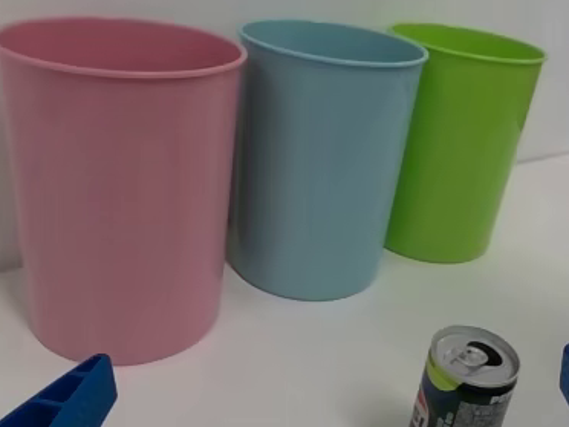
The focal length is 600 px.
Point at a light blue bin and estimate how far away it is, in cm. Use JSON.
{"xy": [317, 153], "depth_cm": 48.5}
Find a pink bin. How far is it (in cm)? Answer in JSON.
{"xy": [121, 179], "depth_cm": 37.7}
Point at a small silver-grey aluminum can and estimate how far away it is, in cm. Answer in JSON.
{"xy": [458, 418], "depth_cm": 33.8}
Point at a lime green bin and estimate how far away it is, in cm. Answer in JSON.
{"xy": [461, 138], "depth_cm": 57.7}
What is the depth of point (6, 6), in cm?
44.3
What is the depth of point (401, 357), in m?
0.49
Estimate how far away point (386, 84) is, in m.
0.47
